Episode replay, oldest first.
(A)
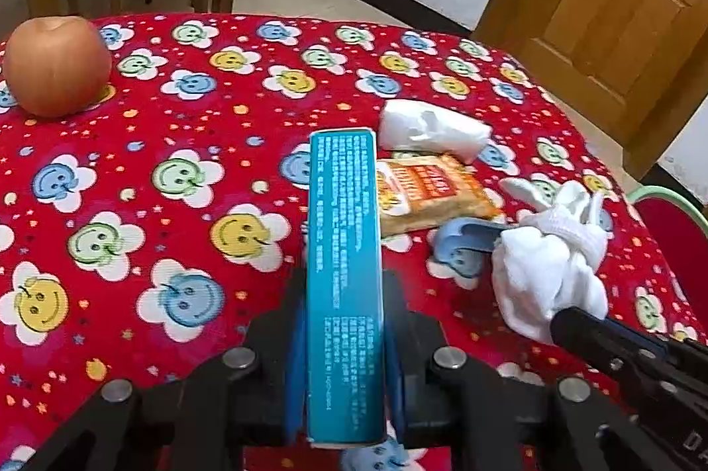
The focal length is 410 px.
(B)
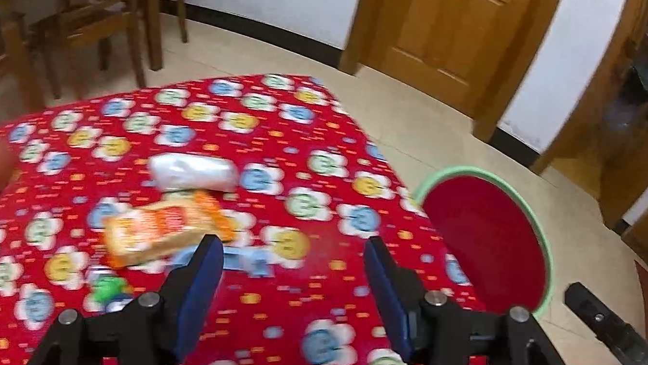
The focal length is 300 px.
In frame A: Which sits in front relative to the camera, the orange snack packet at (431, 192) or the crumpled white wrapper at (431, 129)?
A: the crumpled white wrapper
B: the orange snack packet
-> B
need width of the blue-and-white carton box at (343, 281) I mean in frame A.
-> 18 mm
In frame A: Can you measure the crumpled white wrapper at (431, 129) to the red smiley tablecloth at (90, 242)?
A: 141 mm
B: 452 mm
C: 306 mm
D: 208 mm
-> D
